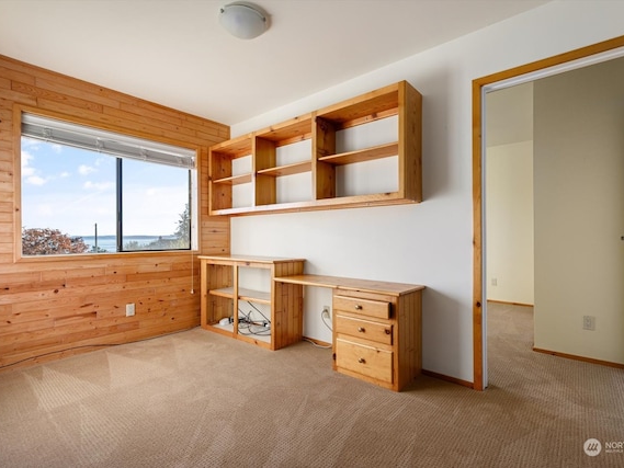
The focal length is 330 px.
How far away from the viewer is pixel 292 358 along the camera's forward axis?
2.87 metres

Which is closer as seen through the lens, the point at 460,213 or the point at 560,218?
the point at 460,213

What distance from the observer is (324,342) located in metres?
3.23

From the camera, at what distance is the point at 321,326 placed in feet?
10.7

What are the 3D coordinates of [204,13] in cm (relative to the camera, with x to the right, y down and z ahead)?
(-68, -141, 212)

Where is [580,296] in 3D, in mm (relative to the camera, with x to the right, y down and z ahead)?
(2290, 532, 2745)

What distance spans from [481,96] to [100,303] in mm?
3710

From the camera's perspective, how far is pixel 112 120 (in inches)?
129

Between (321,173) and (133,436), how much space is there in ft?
7.34

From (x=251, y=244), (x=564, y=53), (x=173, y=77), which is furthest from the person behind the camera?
(x=251, y=244)

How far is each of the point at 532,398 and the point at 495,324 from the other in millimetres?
1925

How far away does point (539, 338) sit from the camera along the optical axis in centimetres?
293

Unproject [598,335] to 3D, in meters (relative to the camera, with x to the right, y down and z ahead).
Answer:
(2.36, 0.84, 2.65)

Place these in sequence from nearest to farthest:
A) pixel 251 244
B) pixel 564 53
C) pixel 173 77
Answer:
pixel 564 53
pixel 173 77
pixel 251 244

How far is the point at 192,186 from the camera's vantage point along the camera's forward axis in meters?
4.04

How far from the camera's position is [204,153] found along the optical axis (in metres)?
4.07

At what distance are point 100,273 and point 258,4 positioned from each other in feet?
8.92

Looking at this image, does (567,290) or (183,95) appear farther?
(183,95)

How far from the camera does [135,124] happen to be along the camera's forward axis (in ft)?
11.3

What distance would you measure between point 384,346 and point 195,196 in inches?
112

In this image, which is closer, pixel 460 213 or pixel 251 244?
pixel 460 213

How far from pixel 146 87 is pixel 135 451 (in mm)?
3017

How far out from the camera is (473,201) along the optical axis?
227 cm
